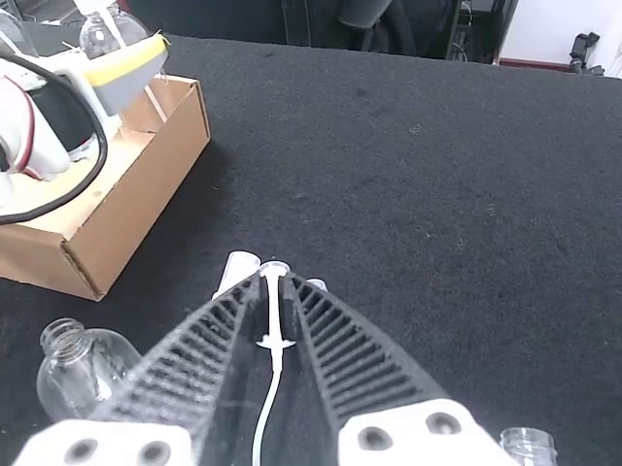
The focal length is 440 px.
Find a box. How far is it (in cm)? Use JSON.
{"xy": [74, 249], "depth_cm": 21.2}
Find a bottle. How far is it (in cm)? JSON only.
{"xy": [87, 363], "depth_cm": 18.4}
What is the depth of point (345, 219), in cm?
27.5
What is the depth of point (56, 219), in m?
0.278
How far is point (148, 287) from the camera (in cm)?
24.8
